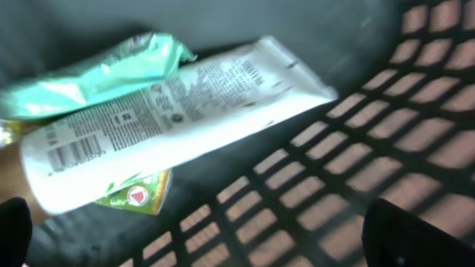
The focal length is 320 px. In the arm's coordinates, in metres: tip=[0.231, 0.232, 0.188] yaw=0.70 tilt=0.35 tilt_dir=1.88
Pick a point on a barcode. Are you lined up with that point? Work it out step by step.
Barcode: pixel (78, 152)
Where the gripper would land: (168, 144)
Offset right in the picture ≈ -0.048 m
Offset up in the picture ≈ -0.001 m
Picture right, in the arm's axes = (cos(yaw), sin(yaw)) = (cos(0.70), sin(0.70)) = (0.765, 0.644)
Picture up, in the arm's axes = (-sin(yaw), cos(yaw)) = (-0.644, 0.765)
Move = offset right · picture right + offset up · picture up = -0.048 · (0.765, 0.644) + (-0.001) · (-0.644, 0.765) = (-0.036, -0.032) m
Target = tip + move = (0.231, 0.232) + (-0.036, -0.032) = (0.195, 0.200) m
Distance to move = √((-0.036)² + (-0.032)²) = 0.048 m
Lined up (within 0.02 m)? 0.048 ≥ 0.02, so no
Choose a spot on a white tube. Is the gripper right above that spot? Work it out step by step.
White tube: pixel (239, 92)
Where the gripper would land: (168, 144)
Offset right in the picture ≈ 0.046 m
Offset up in the picture ≈ 0.028 m
Picture right, in the arm's axes = (cos(yaw), sin(yaw)) = (cos(0.70), sin(0.70)) = (0.765, 0.644)
Picture up, in the arm's axes = (-sin(yaw), cos(yaw)) = (-0.644, 0.765)
Move = offset right · picture right + offset up · picture up = 0.046 · (0.765, 0.644) + 0.028 · (-0.644, 0.765) = (0.017, 0.051) m
Target = tip + move = (0.231, 0.232) + (0.017, 0.051) = (0.248, 0.283) m
Distance to move = √(0.017² + 0.051²) = 0.054 m
Lined up (within 0.02 m)? 0.054 ≥ 0.02, so no
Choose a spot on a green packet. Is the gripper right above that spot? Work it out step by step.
Green packet: pixel (138, 63)
Where the gripper would land: (168, 144)
Offset right in the picture ≈ -0.017 m
Offset up in the picture ≈ 0.045 m
Picture right, in the arm's axes = (cos(yaw), sin(yaw)) = (cos(0.70), sin(0.70)) = (0.765, 0.644)
Picture up, in the arm's axes = (-sin(yaw), cos(yaw)) = (-0.644, 0.765)
Move = offset right · picture right + offset up · picture up = -0.017 · (0.765, 0.644) + 0.045 · (-0.644, 0.765) = (-0.042, 0.023) m
Target = tip + move = (0.231, 0.232) + (-0.042, 0.023) = (0.189, 0.255) m
Distance to move = √((-0.042)² + 0.023²) = 0.048 m
Lined up (within 0.02 m)? 0.048 ≥ 0.02, so no
